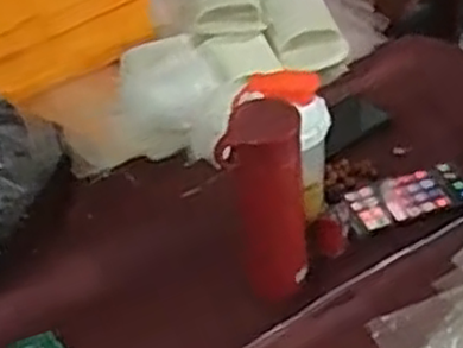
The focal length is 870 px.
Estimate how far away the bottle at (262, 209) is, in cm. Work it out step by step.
Endpoints: (255, 98), (267, 300)
True size ≈ 19.8 cm
Size in pixels = √((267 - 255)² + (300 - 98)²) = 202 px
Depth = focal length · true size / size in pixels = 870 · 19.8 / 202 = 85.3 cm
